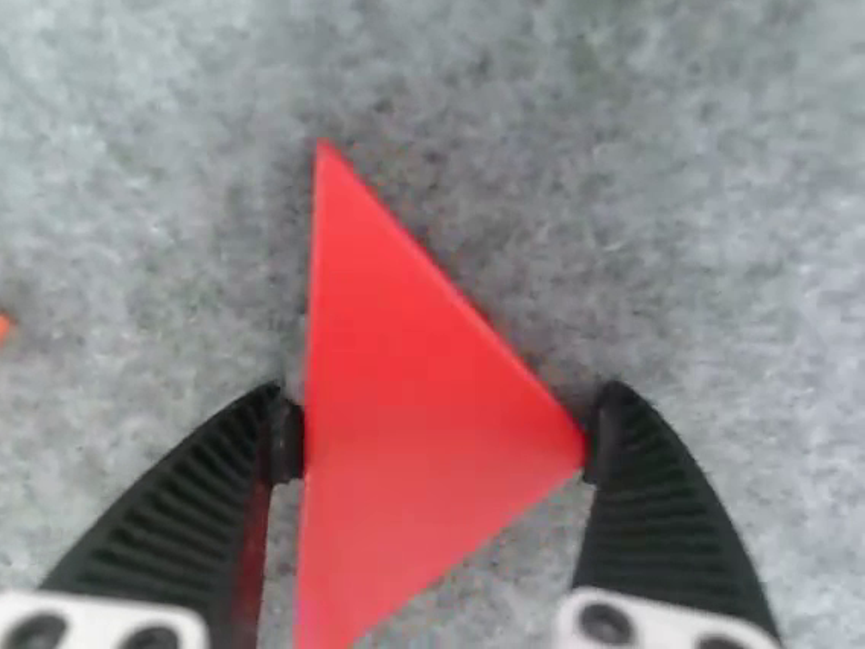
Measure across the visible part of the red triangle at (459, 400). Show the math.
Physical size ≈ 4.0 cm
Opposite edges: (305, 395), (557, 404)
Size in pixels = √((557 - 305)² + (404 - 395)²) = 252 px
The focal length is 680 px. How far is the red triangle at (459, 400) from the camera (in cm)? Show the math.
Depth = focal length × physical size / size in pixels = 680 × 4.0 / 252 = 10.8 cm
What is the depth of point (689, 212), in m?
0.11
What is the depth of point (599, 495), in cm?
9.4
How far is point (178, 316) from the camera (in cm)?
11.3
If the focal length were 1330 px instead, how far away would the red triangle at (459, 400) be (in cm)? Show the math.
Depth = focal length × physical size / size in pixels = 1330 × 4.0 / 252 = 21.1 cm
